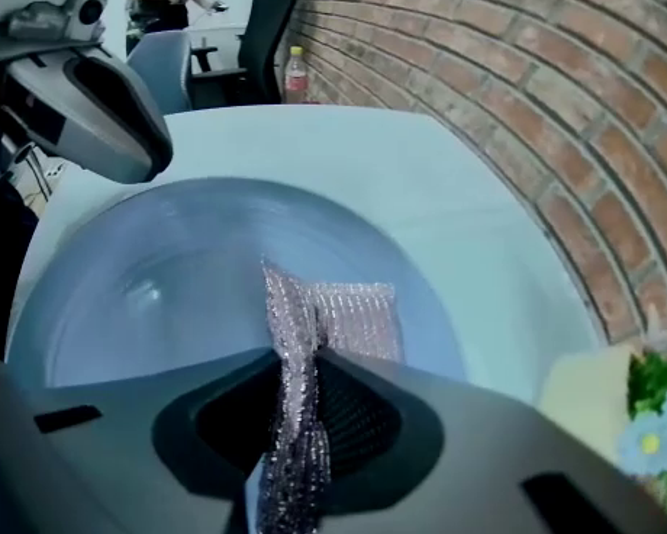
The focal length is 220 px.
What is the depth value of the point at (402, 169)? The camera is 23.8 centimetres from the point at (402, 169).
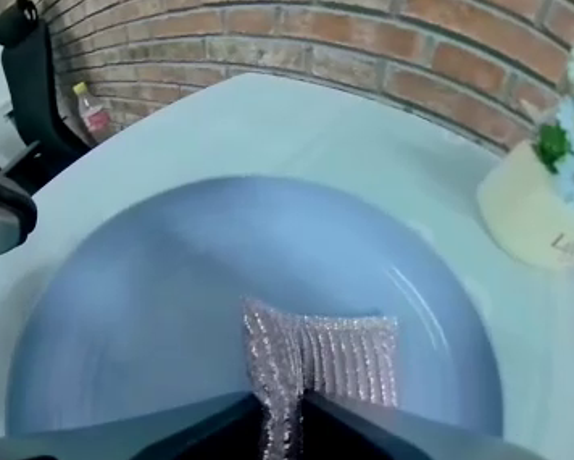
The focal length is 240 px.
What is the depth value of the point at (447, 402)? The camera is 9.0 centimetres from the point at (447, 402).
